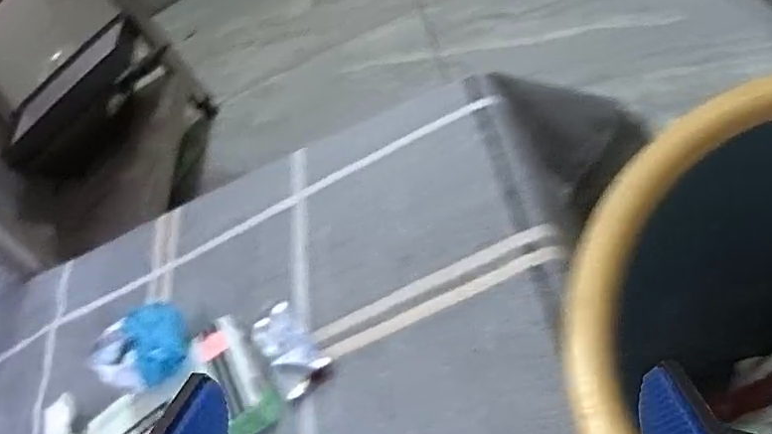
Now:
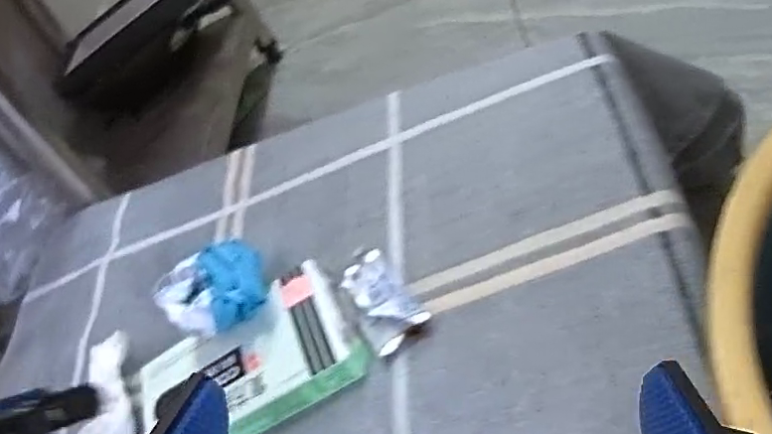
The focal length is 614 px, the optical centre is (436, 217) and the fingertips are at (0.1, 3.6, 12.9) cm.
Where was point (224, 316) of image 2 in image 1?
[150, 373]
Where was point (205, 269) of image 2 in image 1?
[130, 332]
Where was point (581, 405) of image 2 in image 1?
out of view
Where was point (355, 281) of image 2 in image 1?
[265, 333]
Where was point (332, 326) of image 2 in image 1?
[245, 376]
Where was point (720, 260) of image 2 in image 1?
[581, 288]
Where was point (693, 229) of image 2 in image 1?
[568, 260]
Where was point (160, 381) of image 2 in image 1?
out of view
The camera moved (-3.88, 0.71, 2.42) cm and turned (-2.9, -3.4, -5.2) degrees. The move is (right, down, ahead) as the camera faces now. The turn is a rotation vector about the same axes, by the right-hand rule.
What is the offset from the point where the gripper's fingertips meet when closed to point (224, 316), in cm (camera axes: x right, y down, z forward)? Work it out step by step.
In image 1: (150, 373)
Lens distortion: too large to triangulate
Depth ~ 28.8 cm
Right of the camera ~ -10.5 cm
Down from the camera ~ 4.9 cm
From the fingertips = (right, down, depth) - fingertips = (-10.5, 4.9, 28.8) - (0.1, 3.6, 12.9) = (-10.6, 1.3, 15.9) cm
Between the fingers? no
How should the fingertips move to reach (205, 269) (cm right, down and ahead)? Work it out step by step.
In image 1: (130, 332)
Lens distortion: too large to triangulate
Depth ~ 29.3 cm
Right of the camera ~ -11.7 cm
Down from the camera ~ 2.6 cm
From the fingertips = (right, down, depth) - fingertips = (-11.7, 2.6, 29.3) - (0.1, 3.6, 12.9) = (-11.8, -1.0, 16.4) cm
Between the fingers? no
